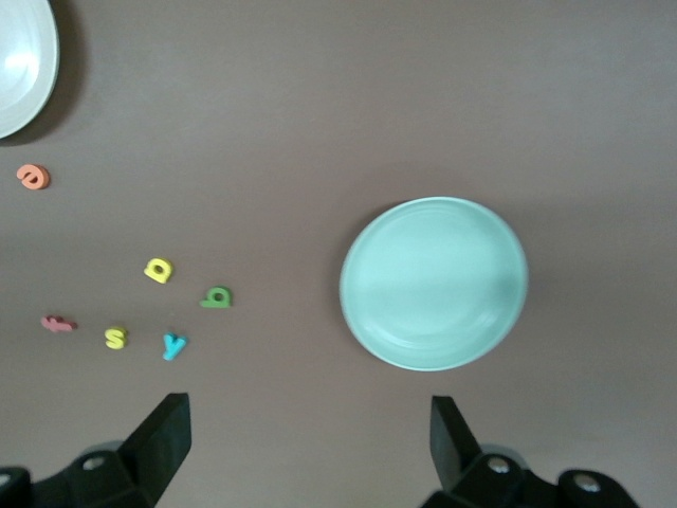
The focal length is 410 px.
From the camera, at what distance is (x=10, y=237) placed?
448 millimetres

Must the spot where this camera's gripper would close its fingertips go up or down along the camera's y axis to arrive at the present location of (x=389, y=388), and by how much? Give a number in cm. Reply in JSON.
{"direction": "down", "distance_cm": 10.4}

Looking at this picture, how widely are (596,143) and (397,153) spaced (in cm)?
21.0

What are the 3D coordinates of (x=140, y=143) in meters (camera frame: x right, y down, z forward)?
(-0.209, -0.117, 0.423)

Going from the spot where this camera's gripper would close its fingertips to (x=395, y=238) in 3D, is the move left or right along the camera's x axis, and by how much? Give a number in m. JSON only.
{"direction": "right", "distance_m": 0.069}

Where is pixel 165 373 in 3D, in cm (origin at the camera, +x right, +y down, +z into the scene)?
(-21.3, 14.3, 49.4)

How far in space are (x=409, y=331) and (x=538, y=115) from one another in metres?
0.270

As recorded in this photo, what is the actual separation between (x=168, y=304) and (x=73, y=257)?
115mm

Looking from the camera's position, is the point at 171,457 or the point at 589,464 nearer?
the point at 171,457

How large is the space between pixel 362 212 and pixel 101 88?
29.3cm

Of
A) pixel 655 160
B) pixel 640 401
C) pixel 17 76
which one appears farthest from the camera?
pixel 640 401

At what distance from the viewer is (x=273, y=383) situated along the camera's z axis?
0.499 m

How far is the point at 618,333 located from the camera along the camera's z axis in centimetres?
48.5

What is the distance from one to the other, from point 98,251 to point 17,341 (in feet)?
0.520

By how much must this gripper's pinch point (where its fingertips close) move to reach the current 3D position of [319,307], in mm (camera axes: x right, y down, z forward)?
(-14, 0, 309)

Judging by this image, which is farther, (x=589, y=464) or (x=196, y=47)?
(x=589, y=464)

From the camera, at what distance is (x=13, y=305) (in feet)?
1.537

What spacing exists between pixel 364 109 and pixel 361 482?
0.466 m

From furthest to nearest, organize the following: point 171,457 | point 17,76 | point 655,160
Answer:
point 655,160 > point 17,76 > point 171,457

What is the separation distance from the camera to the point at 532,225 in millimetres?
449

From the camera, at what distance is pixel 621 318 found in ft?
1.575

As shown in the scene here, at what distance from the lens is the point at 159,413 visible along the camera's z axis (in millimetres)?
131

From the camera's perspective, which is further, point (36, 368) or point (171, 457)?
point (36, 368)

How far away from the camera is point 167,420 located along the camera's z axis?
129 mm

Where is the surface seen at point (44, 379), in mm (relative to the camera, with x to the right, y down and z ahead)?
(-362, 151, 495)

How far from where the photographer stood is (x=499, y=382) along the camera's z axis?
0.501 m

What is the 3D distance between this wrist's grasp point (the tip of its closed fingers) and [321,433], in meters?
0.393
